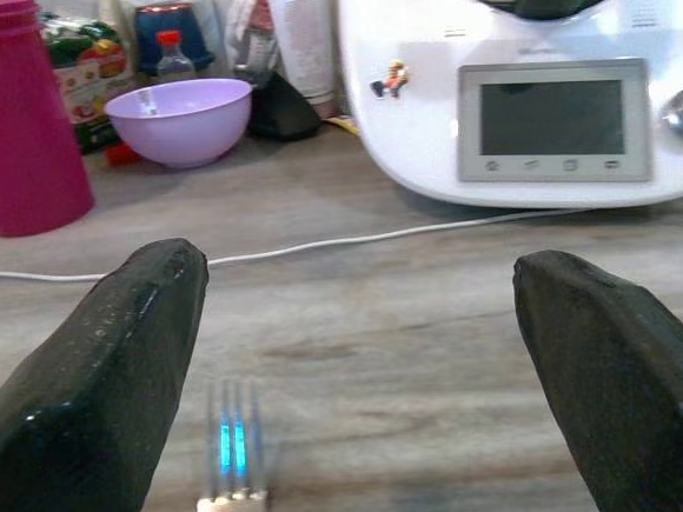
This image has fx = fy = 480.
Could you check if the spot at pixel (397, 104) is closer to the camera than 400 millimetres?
Yes

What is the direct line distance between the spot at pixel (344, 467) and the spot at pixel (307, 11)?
456 millimetres

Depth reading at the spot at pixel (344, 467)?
184 millimetres

